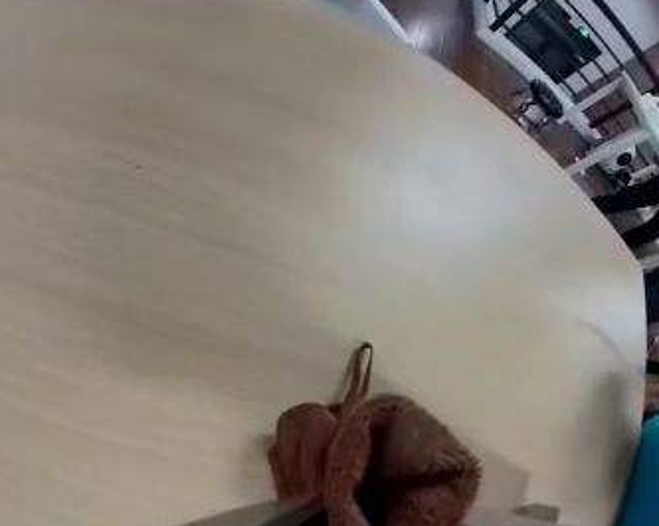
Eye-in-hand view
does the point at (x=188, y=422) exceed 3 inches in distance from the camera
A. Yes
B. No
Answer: A. Yes
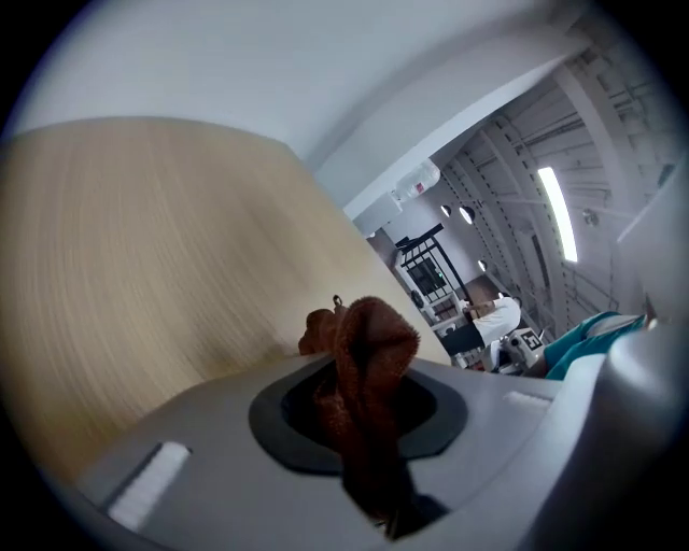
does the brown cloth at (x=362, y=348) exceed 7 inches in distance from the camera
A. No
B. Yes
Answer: A. No
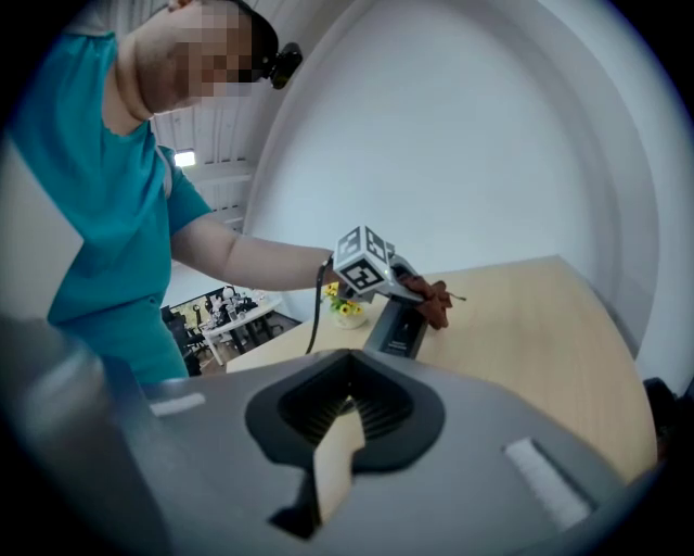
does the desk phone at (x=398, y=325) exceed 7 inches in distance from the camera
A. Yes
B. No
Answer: A. Yes
